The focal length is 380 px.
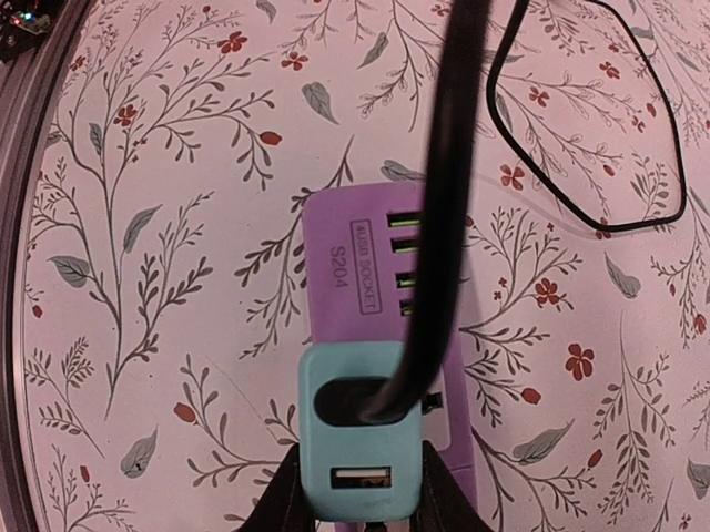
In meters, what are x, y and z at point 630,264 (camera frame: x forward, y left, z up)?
(0.159, -0.141, 0.000)

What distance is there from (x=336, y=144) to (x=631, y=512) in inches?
9.40

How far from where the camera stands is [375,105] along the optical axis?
181 millimetres

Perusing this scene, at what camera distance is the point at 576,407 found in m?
0.14

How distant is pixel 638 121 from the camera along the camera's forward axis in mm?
185

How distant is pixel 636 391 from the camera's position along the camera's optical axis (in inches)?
5.60

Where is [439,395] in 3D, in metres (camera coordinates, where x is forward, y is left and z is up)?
(0.115, -0.027, -0.042)

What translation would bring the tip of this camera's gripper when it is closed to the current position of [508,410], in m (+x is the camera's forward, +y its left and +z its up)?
(0.049, -0.063, -0.009)

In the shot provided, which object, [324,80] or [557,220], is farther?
[324,80]

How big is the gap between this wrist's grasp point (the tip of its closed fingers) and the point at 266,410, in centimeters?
6.2

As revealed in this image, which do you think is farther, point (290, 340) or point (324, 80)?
point (324, 80)

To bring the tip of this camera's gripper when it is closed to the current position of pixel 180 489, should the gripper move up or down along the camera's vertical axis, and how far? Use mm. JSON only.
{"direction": "down", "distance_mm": 45}

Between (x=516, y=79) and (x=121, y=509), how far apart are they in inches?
12.06

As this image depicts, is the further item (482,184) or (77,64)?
(77,64)

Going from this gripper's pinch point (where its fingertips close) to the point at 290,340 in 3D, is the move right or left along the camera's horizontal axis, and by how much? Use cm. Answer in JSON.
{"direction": "left", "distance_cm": 2.8}

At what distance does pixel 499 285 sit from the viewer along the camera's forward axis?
6.15 inches

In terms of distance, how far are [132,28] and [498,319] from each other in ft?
0.99

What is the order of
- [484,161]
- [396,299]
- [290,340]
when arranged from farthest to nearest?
1. [484,161]
2. [290,340]
3. [396,299]

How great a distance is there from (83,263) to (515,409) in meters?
0.21

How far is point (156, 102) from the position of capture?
0.18 metres

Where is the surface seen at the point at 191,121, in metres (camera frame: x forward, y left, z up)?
(0.179, 0.088, 0.076)

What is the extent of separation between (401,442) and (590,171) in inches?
7.03

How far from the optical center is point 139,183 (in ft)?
0.56

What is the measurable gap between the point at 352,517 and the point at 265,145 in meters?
0.16

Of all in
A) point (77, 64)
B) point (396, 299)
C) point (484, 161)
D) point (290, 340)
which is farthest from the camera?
point (77, 64)

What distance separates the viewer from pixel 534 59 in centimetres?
19.4

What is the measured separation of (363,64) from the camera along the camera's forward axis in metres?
0.19
